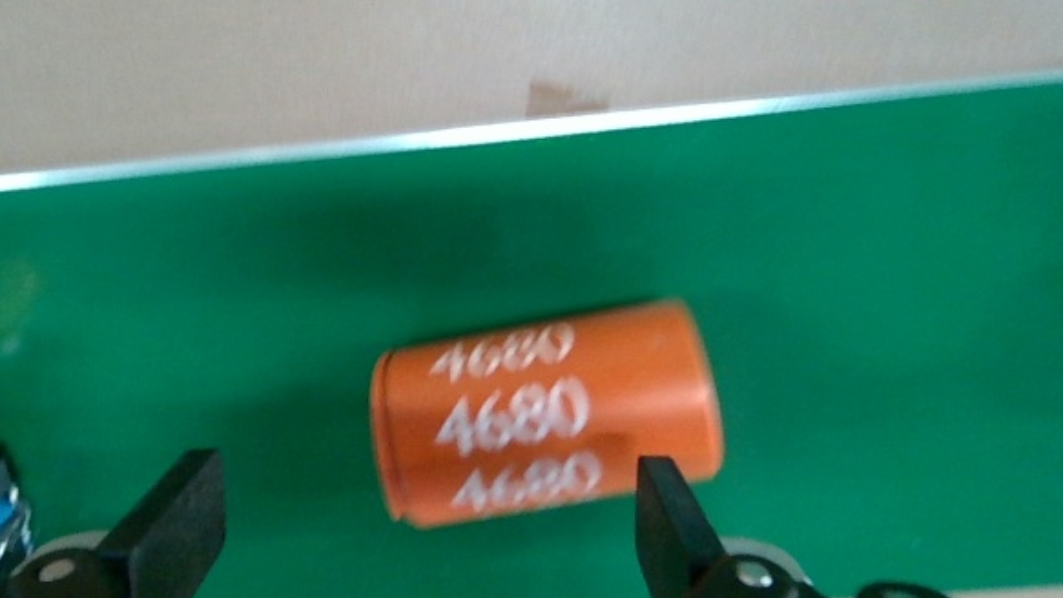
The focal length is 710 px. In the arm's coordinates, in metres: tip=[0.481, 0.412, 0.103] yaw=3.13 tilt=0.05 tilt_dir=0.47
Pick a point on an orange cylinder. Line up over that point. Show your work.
Orange cylinder: at (526, 418)
Going straight down, the gripper lands at: (440, 457)
Gap right in the image ≈ 0.020 m
Gap up in the image ≈ 0.009 m
Image right, in the arm's axes = (cos(yaw), sin(yaw)) = (cos(3.13), sin(3.13)) = (-1.000, 0.012)
Image up, in the arm's axes = (-sin(yaw), cos(yaw)) = (-0.012, -1.000)
Move = gap right · image right + gap up · image up = 0.020 · (-1.000, 0.012) + 0.009 · (-0.012, -1.000) = (-0.020, -0.009) m
Goal = tip + move = (0.481, 0.412) + (-0.020, -0.009) = (0.461, 0.403) m
Length of the move = √((-0.020)² + (-0.009)²) = 0.022 m
Lined up before moving (within 0.02 m)? 0.022 ≥ 0.02, so no
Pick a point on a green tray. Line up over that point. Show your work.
Green tray: at (863, 254)
Going straight down, the gripper lands at: (440, 457)
Gap right in the image ≈ 0.113 m
Gap up in the image ≈ 0.043 m
Image right, in the arm's axes = (cos(yaw), sin(yaw)) = (cos(3.13), sin(3.13)) = (-1.000, 0.012)
Image up, in the arm's axes = (-sin(yaw), cos(yaw)) = (-0.012, -1.000)
Move = gap right · image right + gap up · image up = 0.113 · (-1.000, 0.012) + 0.043 · (-0.012, -1.000) = (-0.114, -0.042) m
Goal = tip + move = (0.481, 0.412) + (-0.114, -0.042) = (0.367, 0.370) m
Length of the move = √((-0.114)² + (-0.042)²) = 0.121 m
Lined up before moving (within 0.02 m)? 0.121 ≥ 0.02, so no
